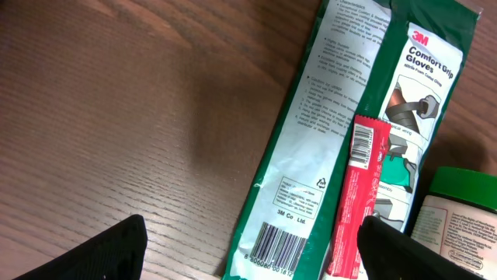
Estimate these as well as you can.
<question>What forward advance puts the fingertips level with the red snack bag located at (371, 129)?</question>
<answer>4.3 inches</answer>
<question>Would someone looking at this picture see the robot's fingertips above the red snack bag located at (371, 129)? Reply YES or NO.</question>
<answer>NO</answer>
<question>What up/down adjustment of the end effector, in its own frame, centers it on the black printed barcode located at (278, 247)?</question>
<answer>3.4 inches down</answer>
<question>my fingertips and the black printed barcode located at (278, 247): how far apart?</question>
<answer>4.3 inches</answer>
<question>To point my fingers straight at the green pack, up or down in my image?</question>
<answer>Up</answer>
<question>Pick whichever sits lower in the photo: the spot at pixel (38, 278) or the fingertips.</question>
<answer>The spot at pixel (38, 278)</answer>
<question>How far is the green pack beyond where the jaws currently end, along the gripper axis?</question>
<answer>5.6 inches</answer>
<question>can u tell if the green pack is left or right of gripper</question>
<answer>Right</answer>
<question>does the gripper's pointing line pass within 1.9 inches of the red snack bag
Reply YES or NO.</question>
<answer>NO</answer>
